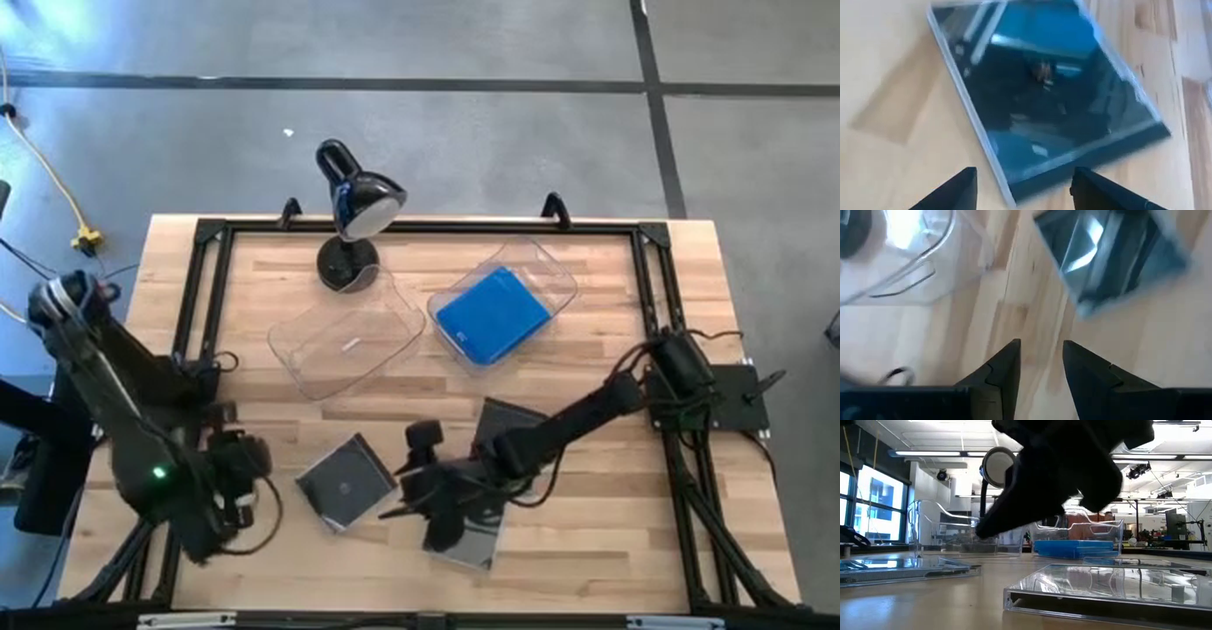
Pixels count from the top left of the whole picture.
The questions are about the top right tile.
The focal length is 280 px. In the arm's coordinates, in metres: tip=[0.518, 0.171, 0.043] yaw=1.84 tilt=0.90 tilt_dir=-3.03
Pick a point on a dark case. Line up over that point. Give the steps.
Dark case: at (1051, 86)
Going straight down, the gripper lands at: (1004, 206)
Gap right in the image ~ 0.033 m
Gap up in the image ~ 0.082 m
Image right, in the arm's axes = (cos(yaw), sin(yaw)) = (cos(1.84), sin(1.84)) = (-0.266, 0.964)
Image up, in the arm's axes = (-sin(yaw), cos(yaw)) = (-0.964, -0.266)
Move = gap right * image right + gap up * image up = 0.033 * (-0.266, 0.964) + 0.082 * (-0.964, -0.266) = (-0.088, 0.010) m
Target = tip + move = (0.518, 0.171) + (-0.088, 0.010) = (0.430, 0.181) m
Distance to move = sqrt((-0.088)**2 + 0.010**2) = 0.089 m
Lined up before moving (within 0.02 m)? 0.089 >= 0.02, so no
